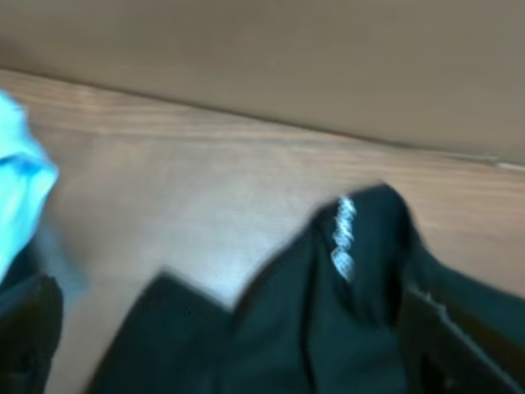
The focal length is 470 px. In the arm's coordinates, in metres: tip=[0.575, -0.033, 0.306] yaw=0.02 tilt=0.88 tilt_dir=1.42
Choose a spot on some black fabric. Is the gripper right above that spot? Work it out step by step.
Black fabric: pixel (305, 341)
Spot straight below the gripper: (150, 325)
Offset right in the picture: about 0.131 m
Offset up in the picture: about -0.010 m
Picture right, in the arm's axes = (cos(yaw), sin(yaw)) = (cos(0.02), sin(0.02)) = (1.000, 0.020)
Picture up, in the arm's axes = (-sin(yaw), cos(yaw)) = (-0.020, 1.000)
Move = offset right * picture right + offset up * picture up = 0.131 * (1.000, 0.020) + (-0.010) * (-0.020, 1.000) = (0.131, -0.007) m
Goal = tip + move = (0.575, -0.033) + (0.131, -0.007) = (0.706, -0.040) m
Distance to move = sqrt(0.131^2 + (-0.007)^2) = 0.131 m
Lined up (within 0.02 m)? 0.131 >= 0.02, so no
